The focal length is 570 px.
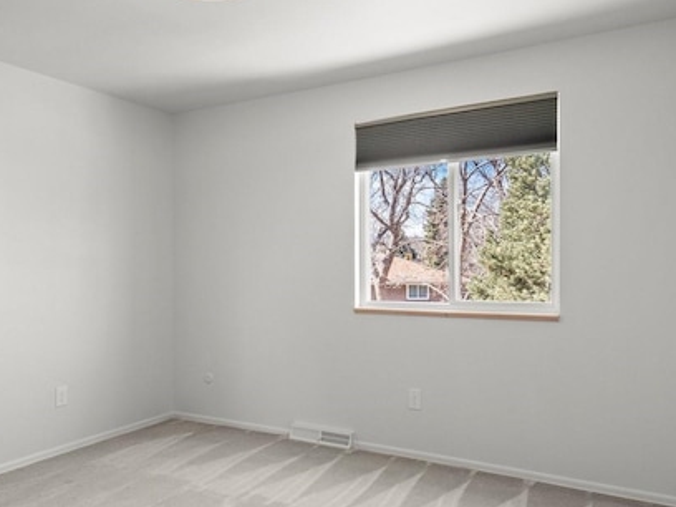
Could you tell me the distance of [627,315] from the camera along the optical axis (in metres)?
3.13

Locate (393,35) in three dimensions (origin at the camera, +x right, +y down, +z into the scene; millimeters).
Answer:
(308, -1219, 3238)

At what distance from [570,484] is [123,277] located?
11.1 ft

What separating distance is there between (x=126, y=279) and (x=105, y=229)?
43 centimetres

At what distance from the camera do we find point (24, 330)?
3628 mm

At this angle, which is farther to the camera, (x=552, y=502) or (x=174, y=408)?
(x=174, y=408)

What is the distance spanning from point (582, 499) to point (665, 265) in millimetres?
1316

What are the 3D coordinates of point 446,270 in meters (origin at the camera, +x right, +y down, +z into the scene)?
(0.72, 0.12, 3.82)

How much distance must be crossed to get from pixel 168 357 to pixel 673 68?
404 cm

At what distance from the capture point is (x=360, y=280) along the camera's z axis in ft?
13.3

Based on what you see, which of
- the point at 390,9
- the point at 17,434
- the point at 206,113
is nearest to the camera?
the point at 390,9

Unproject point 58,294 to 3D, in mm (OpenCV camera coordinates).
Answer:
(-1937, 284, 3868)

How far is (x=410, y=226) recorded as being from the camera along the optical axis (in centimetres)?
399

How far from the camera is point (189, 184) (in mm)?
4732

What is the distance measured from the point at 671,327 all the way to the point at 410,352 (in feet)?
4.90

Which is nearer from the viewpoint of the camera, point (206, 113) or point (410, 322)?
point (410, 322)

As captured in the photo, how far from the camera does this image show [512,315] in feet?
11.3

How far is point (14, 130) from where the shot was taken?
3604mm

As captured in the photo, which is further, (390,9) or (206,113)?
(206,113)

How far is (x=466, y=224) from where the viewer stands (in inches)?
149

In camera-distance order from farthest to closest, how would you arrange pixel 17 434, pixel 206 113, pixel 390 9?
pixel 206 113 > pixel 17 434 > pixel 390 9

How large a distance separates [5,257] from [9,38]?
1309 millimetres

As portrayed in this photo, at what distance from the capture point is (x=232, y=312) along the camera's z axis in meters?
4.48
